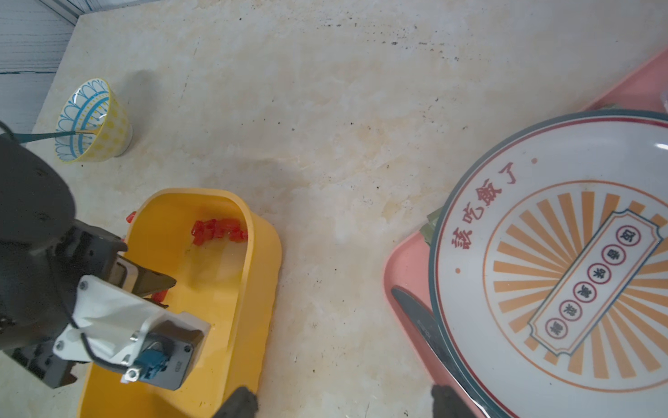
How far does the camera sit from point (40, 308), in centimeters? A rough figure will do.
17 centimeters
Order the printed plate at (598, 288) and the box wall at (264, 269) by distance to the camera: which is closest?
the printed plate
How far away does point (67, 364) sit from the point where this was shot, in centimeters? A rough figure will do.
22 centimeters
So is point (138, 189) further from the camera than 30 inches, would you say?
no
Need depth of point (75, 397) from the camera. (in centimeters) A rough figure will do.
39 centimeters
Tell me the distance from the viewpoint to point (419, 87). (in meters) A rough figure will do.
0.30 meters
